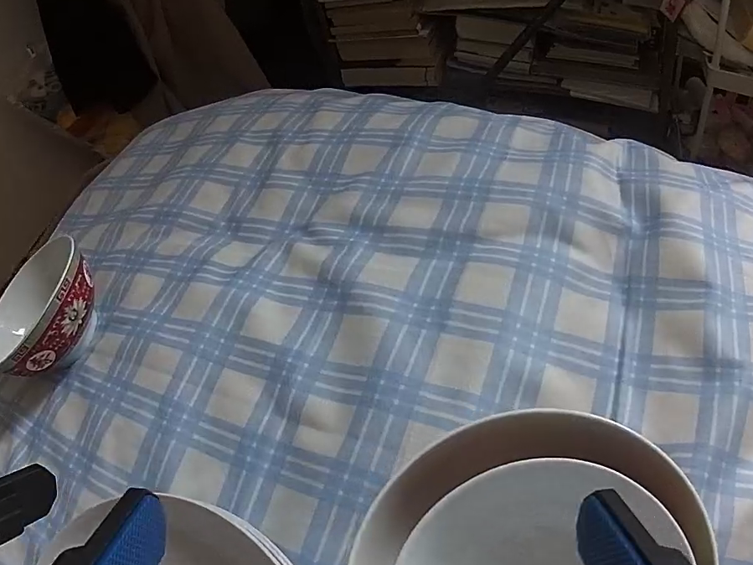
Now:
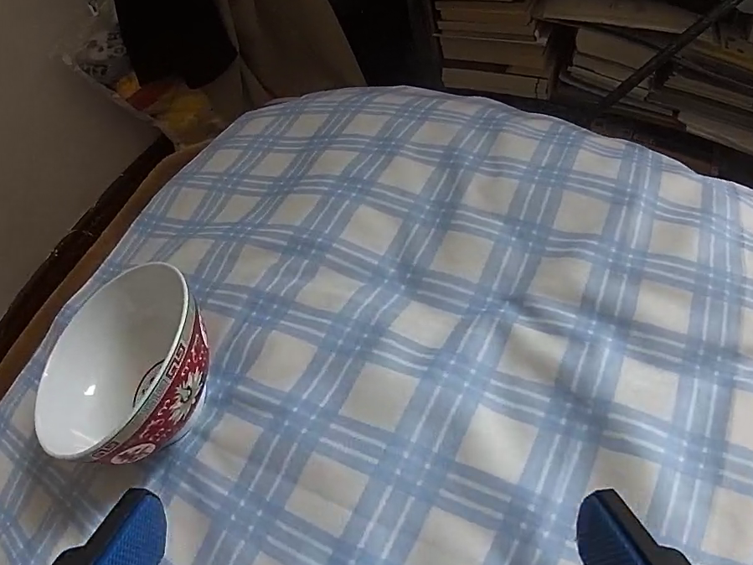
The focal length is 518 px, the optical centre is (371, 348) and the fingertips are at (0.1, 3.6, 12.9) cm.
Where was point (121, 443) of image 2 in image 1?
[28, 349]
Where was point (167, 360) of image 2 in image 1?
[56, 290]
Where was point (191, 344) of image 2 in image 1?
[75, 280]
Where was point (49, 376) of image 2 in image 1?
out of view
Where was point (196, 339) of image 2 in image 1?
[79, 277]
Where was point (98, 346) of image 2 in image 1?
[27, 301]
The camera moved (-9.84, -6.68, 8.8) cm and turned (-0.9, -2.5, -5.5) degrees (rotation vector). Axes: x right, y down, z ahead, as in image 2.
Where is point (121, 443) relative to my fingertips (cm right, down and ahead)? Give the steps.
Match in image 1: (28, 349)
Lens distortion: too large to triangulate
Estimated depth ≈ 20.6 cm
Right of the camera ≈ -11.0 cm
Down from the camera ≈ 4.2 cm
Offset = (right, down, depth) − fingertips = (-11.0, 4.2, 20.6) − (0.1, 3.6, 12.9) = (-11.1, 0.6, 7.7) cm
Between the fingers? no
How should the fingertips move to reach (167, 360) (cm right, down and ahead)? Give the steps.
Match in image 1: (56, 290)
Lens distortion: too large to triangulate
Estimated depth ≈ 20.9 cm
Right of the camera ≈ -8.7 cm
Down from the camera ≈ 0.5 cm
Offset = (right, down, depth) − fingertips = (-8.7, 0.5, 20.9) − (0.1, 3.6, 12.9) = (-8.8, -3.1, 8.0) cm
Between the fingers? no
